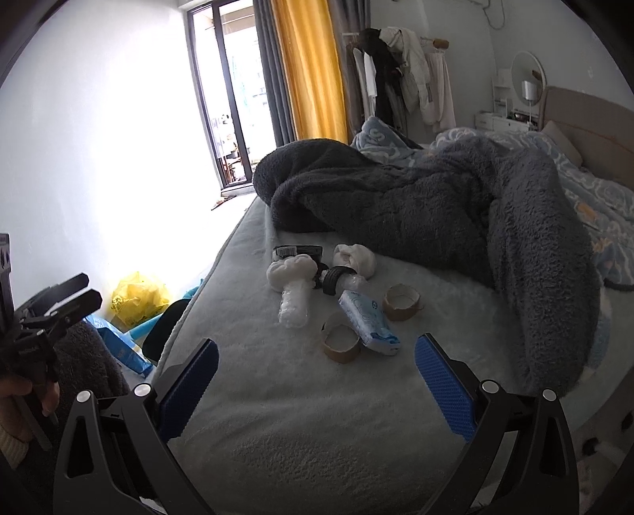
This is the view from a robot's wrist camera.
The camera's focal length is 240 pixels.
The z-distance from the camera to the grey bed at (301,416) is 19.4 centimetres.
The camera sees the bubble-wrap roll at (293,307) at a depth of 27.9 centimetres.
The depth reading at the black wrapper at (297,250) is 35.6 centimetres.
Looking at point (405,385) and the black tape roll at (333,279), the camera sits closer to point (405,385).
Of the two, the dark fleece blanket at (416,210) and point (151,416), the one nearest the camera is point (151,416).
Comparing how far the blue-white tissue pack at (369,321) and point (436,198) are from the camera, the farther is point (436,198).
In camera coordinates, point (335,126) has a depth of 180.5 centimetres.
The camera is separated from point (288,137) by 183.5 centimetres.
